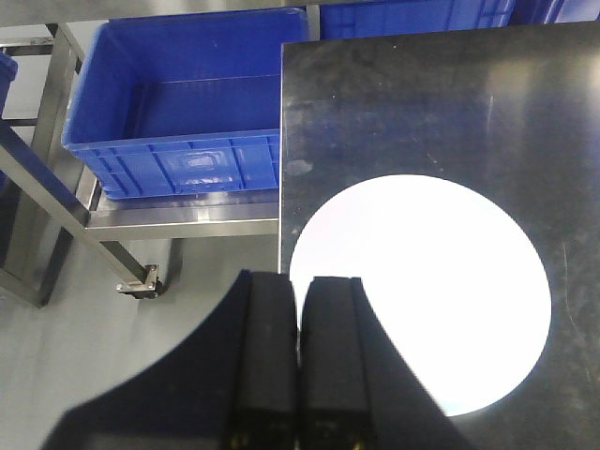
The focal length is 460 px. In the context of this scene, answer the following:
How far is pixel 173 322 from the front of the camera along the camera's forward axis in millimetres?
1176

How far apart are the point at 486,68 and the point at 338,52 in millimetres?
149

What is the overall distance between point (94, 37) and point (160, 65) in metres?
0.146

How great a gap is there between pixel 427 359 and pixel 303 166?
19.3 cm

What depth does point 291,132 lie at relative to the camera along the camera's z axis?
1.471 ft

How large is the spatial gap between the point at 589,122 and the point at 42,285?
4.232 feet

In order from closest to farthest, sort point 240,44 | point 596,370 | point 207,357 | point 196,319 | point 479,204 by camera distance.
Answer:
point 207,357
point 596,370
point 479,204
point 240,44
point 196,319

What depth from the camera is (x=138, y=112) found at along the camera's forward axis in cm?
101.5

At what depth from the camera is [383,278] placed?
0.360m

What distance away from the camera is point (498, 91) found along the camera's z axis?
1.473 ft

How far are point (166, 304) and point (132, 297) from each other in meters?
0.095

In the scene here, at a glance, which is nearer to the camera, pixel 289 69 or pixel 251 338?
pixel 251 338

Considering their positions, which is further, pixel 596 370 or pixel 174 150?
pixel 174 150

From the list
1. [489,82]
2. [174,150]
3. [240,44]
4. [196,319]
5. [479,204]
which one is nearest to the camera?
[479,204]

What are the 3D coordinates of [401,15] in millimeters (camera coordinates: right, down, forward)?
(210, -351, 866)

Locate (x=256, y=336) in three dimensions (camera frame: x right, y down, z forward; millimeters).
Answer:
(-6, 25, 90)

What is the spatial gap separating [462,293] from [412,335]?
0.169 ft

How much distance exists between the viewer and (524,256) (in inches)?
13.56

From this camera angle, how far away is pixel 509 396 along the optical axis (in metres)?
0.315

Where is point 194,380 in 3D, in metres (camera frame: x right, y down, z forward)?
(-0.015, 0.027, 0.073)

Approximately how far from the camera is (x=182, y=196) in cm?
89.6

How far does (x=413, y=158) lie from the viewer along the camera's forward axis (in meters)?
0.419

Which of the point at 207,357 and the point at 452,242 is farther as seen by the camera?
the point at 452,242
